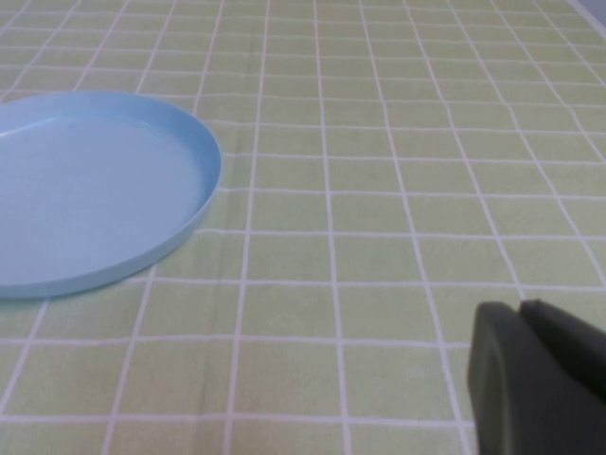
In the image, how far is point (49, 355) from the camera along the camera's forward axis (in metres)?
0.270

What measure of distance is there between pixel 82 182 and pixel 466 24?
0.411m

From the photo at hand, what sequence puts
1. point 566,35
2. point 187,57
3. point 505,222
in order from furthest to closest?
point 566,35 → point 187,57 → point 505,222

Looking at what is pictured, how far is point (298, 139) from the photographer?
0.412 m

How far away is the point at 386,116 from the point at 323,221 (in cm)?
13.6

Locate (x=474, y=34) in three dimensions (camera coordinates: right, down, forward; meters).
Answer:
(0.168, -0.199, 0.561)

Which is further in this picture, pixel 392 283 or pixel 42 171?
pixel 42 171

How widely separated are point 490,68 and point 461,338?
30.9 cm

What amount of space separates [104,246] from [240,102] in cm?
17.8

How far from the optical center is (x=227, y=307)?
0.296m

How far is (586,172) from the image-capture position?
1.305 feet

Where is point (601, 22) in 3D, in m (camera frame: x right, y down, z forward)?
(0.309, -0.224, 0.593)

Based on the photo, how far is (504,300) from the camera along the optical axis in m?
0.308

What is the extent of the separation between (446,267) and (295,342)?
0.101 meters

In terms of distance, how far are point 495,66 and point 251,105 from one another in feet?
0.742

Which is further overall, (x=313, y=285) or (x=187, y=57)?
(x=187, y=57)

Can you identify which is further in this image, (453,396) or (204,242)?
(204,242)

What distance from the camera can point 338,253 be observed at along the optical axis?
32.9cm

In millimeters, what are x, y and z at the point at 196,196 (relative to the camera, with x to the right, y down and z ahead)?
(-65, -27, 357)

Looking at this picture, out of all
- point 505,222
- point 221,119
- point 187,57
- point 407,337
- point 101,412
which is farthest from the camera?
point 187,57

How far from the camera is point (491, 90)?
479 mm

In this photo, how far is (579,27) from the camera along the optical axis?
1.917 ft

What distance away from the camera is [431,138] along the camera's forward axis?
422mm
